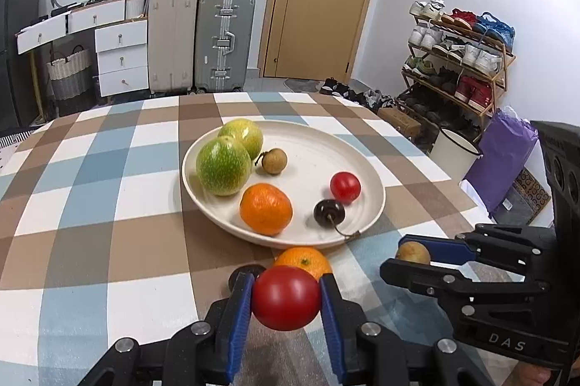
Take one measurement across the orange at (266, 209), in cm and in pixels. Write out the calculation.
Real span ~ 4.1 cm
Edges: (245, 190), (285, 226)
Span in pixels = sqrt((285 - 245)**2 + (226 - 190)**2) = 54 px
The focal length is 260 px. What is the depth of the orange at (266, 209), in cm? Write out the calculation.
Distance = focal length * real span / span in pixels = 260 * 4.1 / 54 = 19.7 cm
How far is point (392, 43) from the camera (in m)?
1.631
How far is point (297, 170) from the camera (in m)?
0.280
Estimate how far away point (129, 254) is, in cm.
17.2
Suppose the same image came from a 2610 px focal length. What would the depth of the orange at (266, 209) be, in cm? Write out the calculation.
Distance = focal length * real span / span in pixels = 2610 * 4.1 / 54 = 198.2 cm
